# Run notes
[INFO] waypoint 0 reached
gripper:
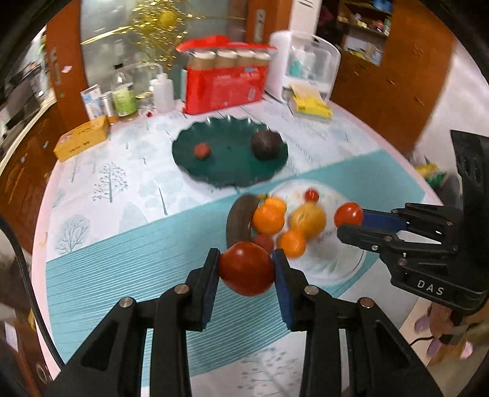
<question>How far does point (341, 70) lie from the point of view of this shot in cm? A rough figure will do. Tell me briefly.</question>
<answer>About 153 centimetres from the camera.</answer>
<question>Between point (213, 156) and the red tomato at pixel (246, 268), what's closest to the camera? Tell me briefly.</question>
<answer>The nearer one is the red tomato at pixel (246, 268).</answer>
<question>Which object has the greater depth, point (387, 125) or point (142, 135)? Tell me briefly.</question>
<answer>Point (387, 125) is further.</answer>
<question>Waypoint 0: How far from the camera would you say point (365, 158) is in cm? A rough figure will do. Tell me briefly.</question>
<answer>Depth: 45 centimetres.</answer>
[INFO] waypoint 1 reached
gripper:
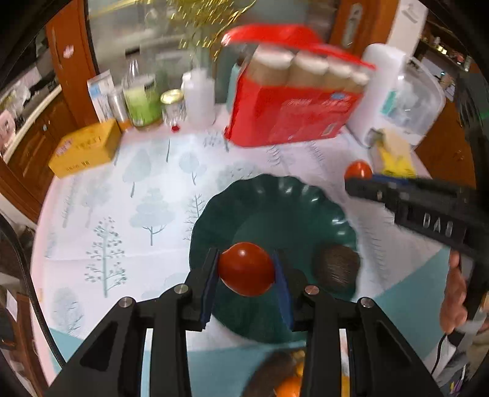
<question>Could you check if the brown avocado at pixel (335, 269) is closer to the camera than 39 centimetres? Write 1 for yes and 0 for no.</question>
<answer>1</answer>
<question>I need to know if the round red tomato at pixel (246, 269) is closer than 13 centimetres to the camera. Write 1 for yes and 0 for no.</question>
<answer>1</answer>
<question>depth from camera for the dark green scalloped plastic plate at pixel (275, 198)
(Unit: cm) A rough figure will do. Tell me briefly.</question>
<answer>Estimated at 29 centimetres.</answer>
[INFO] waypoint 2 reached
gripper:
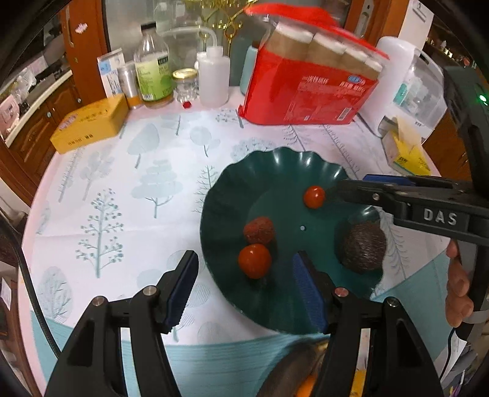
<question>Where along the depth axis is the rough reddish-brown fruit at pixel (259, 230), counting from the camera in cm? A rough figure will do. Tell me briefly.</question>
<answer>Roughly 19 centimetres from the viewpoint.</answer>
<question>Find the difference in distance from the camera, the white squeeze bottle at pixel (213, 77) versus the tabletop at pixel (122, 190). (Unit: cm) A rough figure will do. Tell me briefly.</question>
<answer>by 6 centimetres</answer>
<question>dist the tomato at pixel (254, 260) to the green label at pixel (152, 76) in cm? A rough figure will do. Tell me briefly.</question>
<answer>37 centimetres</answer>
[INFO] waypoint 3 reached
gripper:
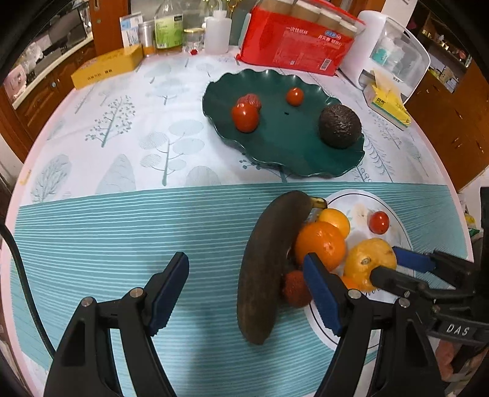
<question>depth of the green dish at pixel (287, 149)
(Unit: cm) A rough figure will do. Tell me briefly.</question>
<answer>It's about 22 centimetres away.</answer>
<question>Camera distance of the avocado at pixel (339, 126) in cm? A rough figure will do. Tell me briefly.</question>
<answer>Roughly 20 centimetres.</answer>
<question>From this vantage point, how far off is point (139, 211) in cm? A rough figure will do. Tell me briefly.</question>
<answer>The camera is 16 centimetres from point (139, 211).</answer>
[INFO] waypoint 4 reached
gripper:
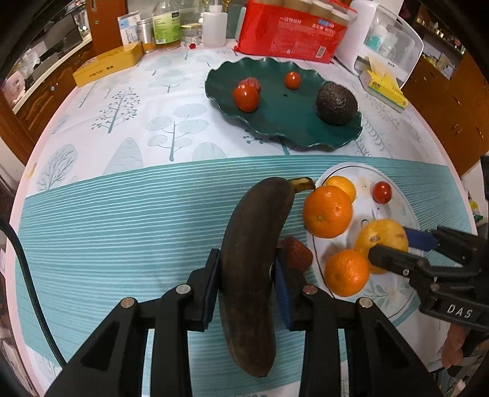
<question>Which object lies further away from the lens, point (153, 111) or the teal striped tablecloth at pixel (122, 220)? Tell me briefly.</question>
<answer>Point (153, 111), by depth.</answer>
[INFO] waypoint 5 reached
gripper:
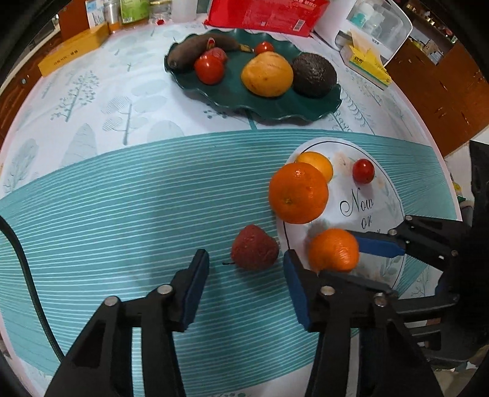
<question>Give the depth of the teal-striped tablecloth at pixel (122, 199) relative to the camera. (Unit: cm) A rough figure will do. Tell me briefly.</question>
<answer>Looks like 13 centimetres.</answer>
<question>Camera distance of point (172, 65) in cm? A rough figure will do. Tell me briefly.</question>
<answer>15 centimetres, roughly.</answer>
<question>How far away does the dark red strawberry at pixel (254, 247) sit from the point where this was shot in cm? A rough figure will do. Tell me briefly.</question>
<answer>Around 12 centimetres.</answer>
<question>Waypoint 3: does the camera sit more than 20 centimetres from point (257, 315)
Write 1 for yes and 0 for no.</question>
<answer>0</answer>
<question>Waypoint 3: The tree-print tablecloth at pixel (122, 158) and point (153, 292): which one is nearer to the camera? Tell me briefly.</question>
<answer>Closer: point (153, 292)</answer>
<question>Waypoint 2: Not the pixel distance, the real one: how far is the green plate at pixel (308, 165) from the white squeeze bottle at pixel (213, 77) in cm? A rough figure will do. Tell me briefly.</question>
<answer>24 centimetres or so.</answer>
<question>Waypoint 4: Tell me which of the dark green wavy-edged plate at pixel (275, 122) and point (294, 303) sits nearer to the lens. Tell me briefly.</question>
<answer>It's point (294, 303).</answer>
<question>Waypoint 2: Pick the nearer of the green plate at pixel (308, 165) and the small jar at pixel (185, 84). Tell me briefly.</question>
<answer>Pretty sure it's the green plate.</answer>
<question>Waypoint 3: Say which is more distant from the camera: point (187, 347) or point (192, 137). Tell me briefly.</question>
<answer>The farther one is point (192, 137).</answer>
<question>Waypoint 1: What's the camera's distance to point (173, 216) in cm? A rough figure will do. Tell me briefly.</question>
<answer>It's 27 centimetres away.</answer>
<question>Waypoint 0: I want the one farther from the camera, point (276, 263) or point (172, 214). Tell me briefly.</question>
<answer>I'd go with point (172, 214).</answer>
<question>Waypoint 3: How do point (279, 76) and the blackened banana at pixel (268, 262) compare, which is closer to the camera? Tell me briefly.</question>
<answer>The blackened banana at pixel (268, 262) is the nearer one.</answer>
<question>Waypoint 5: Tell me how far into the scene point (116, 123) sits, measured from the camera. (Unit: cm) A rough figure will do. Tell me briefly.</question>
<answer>The depth is 15 centimetres.</answer>
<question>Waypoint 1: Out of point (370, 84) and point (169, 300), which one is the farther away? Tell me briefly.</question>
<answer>Point (370, 84) is farther.</answer>
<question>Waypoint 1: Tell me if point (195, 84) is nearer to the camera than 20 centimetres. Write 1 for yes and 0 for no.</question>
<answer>0</answer>
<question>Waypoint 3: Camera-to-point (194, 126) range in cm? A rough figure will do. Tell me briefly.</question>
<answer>22 centimetres.</answer>
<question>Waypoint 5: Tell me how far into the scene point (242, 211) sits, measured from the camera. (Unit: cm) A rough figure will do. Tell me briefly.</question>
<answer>I'd estimate 15 centimetres.</answer>
